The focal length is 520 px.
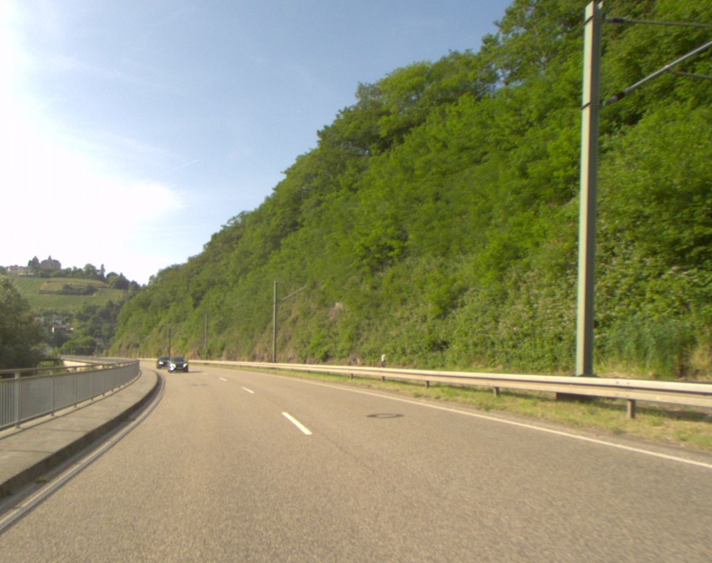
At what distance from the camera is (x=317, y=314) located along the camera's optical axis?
194ft

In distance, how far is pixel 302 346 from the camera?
57959 millimetres

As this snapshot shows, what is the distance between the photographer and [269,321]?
7417 centimetres

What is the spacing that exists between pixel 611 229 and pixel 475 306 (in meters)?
9.37

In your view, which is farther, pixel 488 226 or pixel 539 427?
pixel 488 226

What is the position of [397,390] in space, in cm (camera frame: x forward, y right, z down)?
(1788, 127, 373)

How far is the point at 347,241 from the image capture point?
53.4m

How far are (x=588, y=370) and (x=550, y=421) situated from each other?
1.55 metres

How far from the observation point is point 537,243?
96.0 feet

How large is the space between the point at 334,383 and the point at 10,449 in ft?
59.5

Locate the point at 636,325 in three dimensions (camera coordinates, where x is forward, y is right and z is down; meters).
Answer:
(20.55, 9.40, 1.72)

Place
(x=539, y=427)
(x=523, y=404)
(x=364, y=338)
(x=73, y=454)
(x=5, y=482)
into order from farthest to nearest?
(x=364, y=338) > (x=523, y=404) > (x=539, y=427) > (x=73, y=454) > (x=5, y=482)

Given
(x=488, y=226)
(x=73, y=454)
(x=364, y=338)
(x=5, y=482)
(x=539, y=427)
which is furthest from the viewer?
(x=364, y=338)

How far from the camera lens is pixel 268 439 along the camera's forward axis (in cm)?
951

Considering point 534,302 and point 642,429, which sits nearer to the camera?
point 642,429

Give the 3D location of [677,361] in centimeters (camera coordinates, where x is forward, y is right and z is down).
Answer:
(1882, 983, 271)

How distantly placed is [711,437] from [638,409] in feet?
6.71

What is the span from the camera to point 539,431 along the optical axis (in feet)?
32.5

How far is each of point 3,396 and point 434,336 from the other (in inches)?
1111

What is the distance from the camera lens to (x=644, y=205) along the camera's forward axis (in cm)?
2024

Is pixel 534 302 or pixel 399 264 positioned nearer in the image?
pixel 534 302

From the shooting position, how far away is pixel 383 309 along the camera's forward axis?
1711 inches

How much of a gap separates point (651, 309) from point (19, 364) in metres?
64.0
